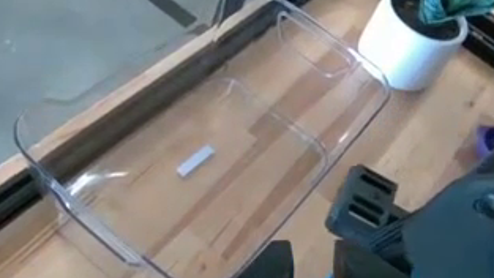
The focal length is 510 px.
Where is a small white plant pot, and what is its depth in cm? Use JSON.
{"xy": [414, 33], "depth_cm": 52.9}
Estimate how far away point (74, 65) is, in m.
1.62
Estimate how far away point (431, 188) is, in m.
0.52
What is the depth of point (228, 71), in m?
0.53
